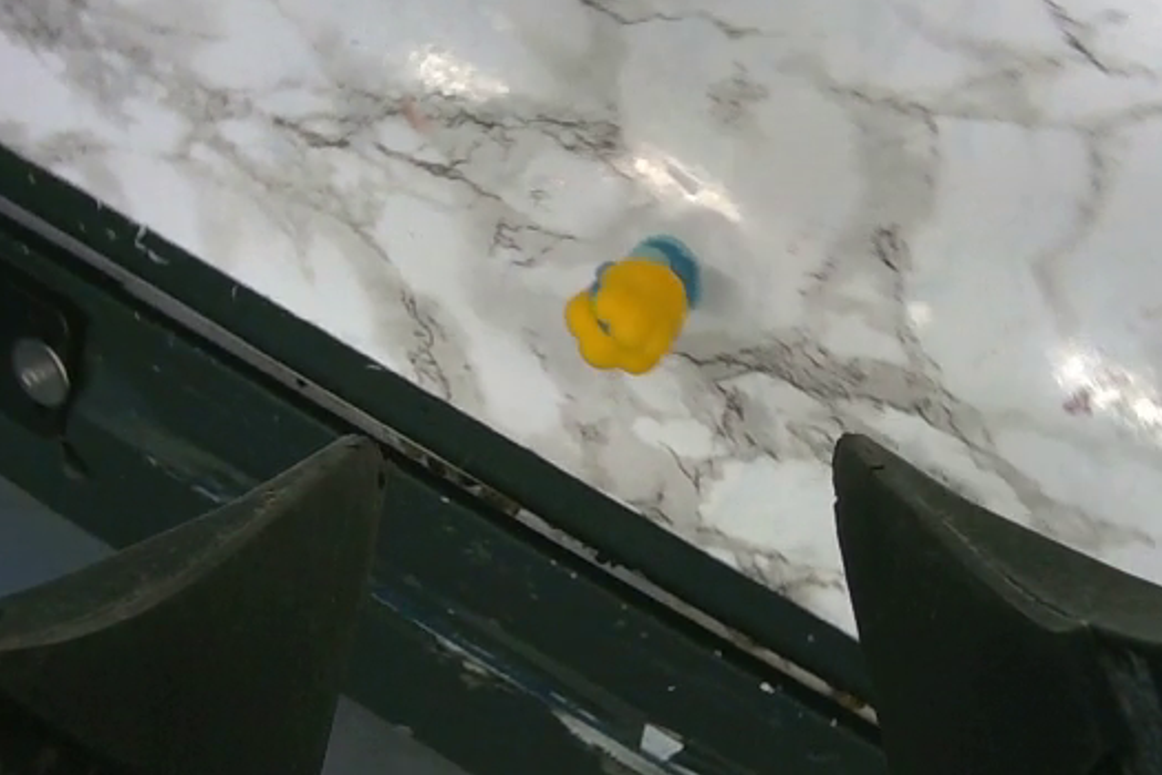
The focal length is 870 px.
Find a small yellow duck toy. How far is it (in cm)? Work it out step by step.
Pixel: (625, 319)
Edges: (597, 270), (675, 338)
Apparent size = √((675 - 597)² + (338 - 270)²) = 103 px
Real size ≈ 2.8 cm
Distance = focal length × real size / apparent size = 870 × 2.8 / 103 = 23.7 cm
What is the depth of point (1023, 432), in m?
0.253
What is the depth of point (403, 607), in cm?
35.6
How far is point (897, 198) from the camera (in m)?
0.242
